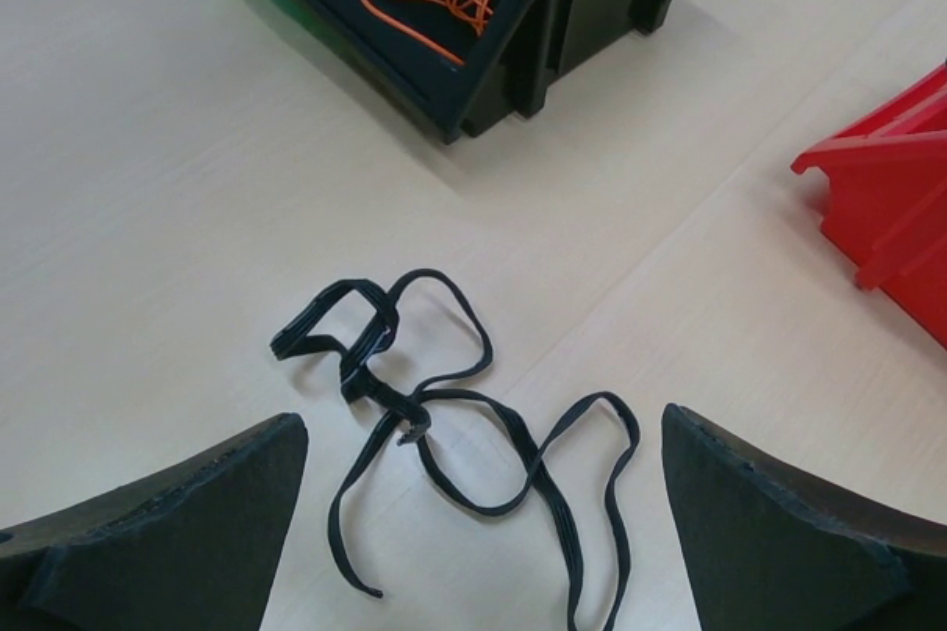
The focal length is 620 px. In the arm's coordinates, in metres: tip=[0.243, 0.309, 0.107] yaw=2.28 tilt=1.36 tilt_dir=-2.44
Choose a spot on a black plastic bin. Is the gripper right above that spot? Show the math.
Black plastic bin: pixel (560, 13)
Going straight down, the gripper lands at: (479, 503)
Error right in the picture: about 0.031 m
Error up in the picture: about 0.185 m
Picture right, in the arm's axes = (cos(yaw), sin(yaw)) = (cos(2.28), sin(2.28)) = (-0.651, 0.759)
Picture up, in the arm's axes = (-sin(yaw), cos(yaw)) = (-0.759, -0.651)
Move = error right * picture right + error up * picture up = 0.031 * (-0.651, 0.759) + 0.185 * (-0.759, -0.651) = (-0.161, -0.097) m
Goal = tip + move = (0.243, 0.309) + (-0.161, -0.097) = (0.082, 0.212) m
Length of the move = sqrt((-0.161)^2 + (-0.097)^2) = 0.188 m
Lined up (within 0.02 m)? 0.188 >= 0.02, so no
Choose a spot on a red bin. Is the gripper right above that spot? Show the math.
Red bin: pixel (914, 175)
Going straight down, the gripper lands at: (479, 503)
Error right in the picture: about 0.155 m
Error up in the picture: about 0.103 m
Picture right, in the arm's axes = (cos(yaw), sin(yaw)) = (cos(2.28), sin(2.28)) = (-0.651, 0.759)
Picture up, in the arm's axes = (-sin(yaw), cos(yaw)) = (-0.759, -0.651)
Move = error right * picture right + error up * picture up = 0.155 * (-0.651, 0.759) + 0.103 * (-0.759, -0.651) = (-0.179, 0.051) m
Goal = tip + move = (0.243, 0.309) + (-0.179, 0.051) = (0.064, 0.360) m
Length of the move = sqrt((-0.179)^2 + 0.051^2) = 0.186 m
Lined up (within 0.02 m)? 0.186 >= 0.02, so no
